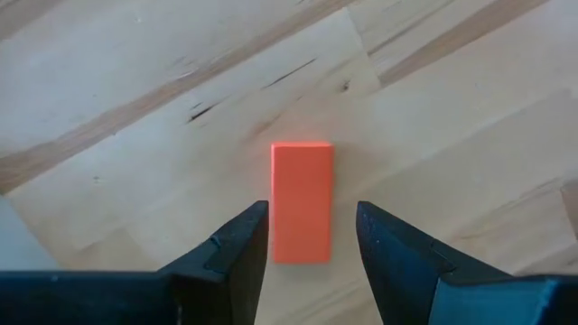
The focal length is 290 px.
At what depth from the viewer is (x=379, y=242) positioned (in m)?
0.086

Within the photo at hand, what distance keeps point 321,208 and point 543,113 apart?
131 millimetres

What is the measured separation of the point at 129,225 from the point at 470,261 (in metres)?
0.156

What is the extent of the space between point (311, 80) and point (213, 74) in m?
0.048

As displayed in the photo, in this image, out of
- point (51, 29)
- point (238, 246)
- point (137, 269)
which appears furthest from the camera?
point (137, 269)

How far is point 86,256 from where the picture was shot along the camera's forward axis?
0.158 m

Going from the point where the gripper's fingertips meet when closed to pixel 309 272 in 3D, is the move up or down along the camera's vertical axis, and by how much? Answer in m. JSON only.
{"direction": "down", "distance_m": 0.042}

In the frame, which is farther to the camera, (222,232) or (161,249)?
(161,249)

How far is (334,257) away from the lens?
16.6 cm

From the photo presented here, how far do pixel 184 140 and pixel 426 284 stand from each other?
0.412ft

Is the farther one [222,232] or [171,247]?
[171,247]

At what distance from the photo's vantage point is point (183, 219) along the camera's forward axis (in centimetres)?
15.7

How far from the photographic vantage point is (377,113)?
0.151 metres

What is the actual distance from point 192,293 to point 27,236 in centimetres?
17.3

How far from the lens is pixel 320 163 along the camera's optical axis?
138 mm

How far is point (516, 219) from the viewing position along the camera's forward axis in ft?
0.547

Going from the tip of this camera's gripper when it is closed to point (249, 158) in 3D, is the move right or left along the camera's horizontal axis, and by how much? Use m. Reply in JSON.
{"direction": "left", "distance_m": 0.031}

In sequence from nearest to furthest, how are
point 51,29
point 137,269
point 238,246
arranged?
point 238,246, point 51,29, point 137,269

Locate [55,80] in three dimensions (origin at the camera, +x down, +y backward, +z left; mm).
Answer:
(-41, -140, 114)

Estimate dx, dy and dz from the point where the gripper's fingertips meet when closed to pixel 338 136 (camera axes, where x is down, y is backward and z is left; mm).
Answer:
(-34, -43, -14)

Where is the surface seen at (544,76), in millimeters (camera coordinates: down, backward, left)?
(-46, -151, -133)

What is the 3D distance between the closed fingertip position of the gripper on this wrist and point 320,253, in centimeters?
4.6

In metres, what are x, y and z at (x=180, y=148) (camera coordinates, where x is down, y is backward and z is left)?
(-0.008, -0.149, 0.057)

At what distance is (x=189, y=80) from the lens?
0.470 feet

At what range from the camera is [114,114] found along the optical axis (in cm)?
14.4

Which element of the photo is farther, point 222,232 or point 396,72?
point 396,72
